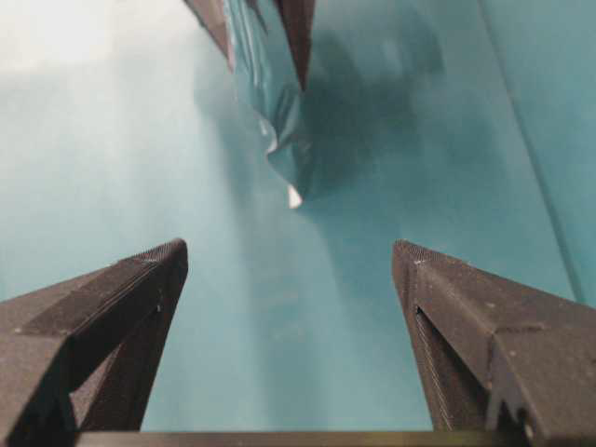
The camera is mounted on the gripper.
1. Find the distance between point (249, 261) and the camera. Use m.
0.369 m.
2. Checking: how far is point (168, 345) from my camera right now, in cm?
36.3 cm.
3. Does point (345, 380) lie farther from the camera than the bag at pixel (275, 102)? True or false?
True.
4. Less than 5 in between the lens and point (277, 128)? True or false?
False.
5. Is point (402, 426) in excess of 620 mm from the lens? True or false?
False.
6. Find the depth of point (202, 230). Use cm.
37.6 cm.
